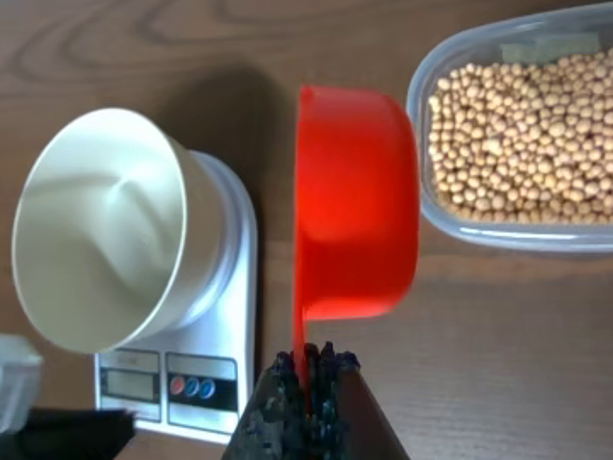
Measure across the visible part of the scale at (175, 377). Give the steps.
True size ≈ 19.3 cm
Opposite edges: (148, 428), (252, 209)
Size in pixels = √((252 − 148)² + (428 − 209)²) = 242 px
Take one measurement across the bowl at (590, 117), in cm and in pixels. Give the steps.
True size ≈ 12.2 cm
Opposite edges: (577, 8), (606, 250)
Size in pixels = √((606 − 577)² + (250 − 8)²) = 244 px
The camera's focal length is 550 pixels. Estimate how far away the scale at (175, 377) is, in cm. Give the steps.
Distance from the camera = focal length × true size ÷ size in pixels = 550 × 19.3 ÷ 242 = 43.9 cm
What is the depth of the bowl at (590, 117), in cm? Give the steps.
Distance from the camera = focal length × true size ÷ size in pixels = 550 × 12.2 ÷ 244 = 27.5 cm
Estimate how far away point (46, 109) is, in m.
0.582
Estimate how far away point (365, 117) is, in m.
0.105
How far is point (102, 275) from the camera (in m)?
0.440
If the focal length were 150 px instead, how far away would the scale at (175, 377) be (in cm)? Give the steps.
Distance from the camera = focal length × true size ÷ size in pixels = 150 × 19.3 ÷ 242 = 12.0 cm
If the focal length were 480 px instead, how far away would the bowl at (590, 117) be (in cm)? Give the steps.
Distance from the camera = focal length × true size ÷ size in pixels = 480 × 12.2 ÷ 244 = 24.0 cm
